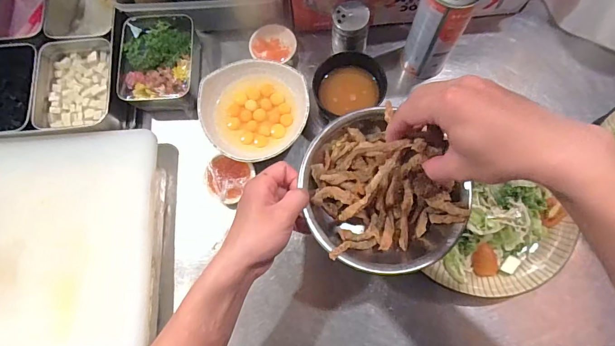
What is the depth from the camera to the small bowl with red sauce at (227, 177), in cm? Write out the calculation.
Opposite edges: (249, 162), (222, 203)
Physical size parallel to the image plane ≈ 6.7 cm
Size in the image = √((249 - 222)² + (203 - 162)²) = 49 px
Focal length ≈ 360 px
Distance from the camera = focal length · physical size / size in the image = 360 · 6.7 / 49 = 49.2 cm
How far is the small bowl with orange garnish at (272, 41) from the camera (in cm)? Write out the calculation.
Opposite edges: (248, 43), (297, 43)
Physical size parallel to the image plane ≈ 7.6 cm
Size in the image = 297 - 248 = 49 px
Distance from the camera = focal length · physical size / size in the image = 360 · 7.6 / 49 = 55.8 cm
